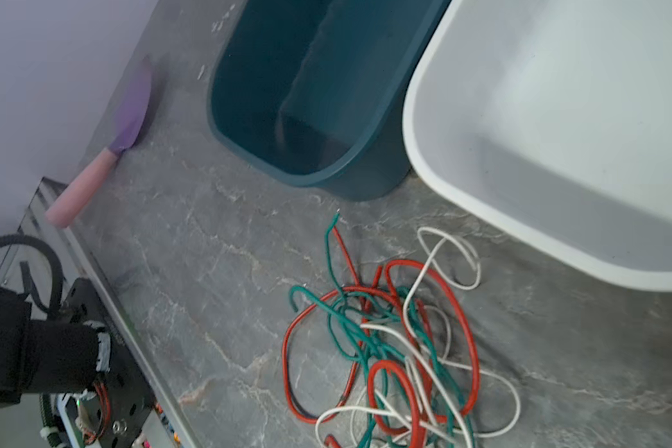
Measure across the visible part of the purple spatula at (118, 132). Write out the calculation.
Physical size ≈ 19.0 cm
Endpoints: (58, 227), (152, 80)
Size in the image = √((152 - 58)² + (227 - 80)²) = 174 px
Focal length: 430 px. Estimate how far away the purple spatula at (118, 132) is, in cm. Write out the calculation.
Distance from the camera = focal length × physical size / size in the image = 430 × 19.0 / 174 = 47.0 cm
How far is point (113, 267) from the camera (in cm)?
46.5
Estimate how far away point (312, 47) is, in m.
0.351
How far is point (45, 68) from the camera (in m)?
0.544
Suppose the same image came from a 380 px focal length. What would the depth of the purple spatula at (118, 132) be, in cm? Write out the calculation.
Distance from the camera = focal length × physical size / size in the image = 380 × 19.0 / 174 = 41.5 cm
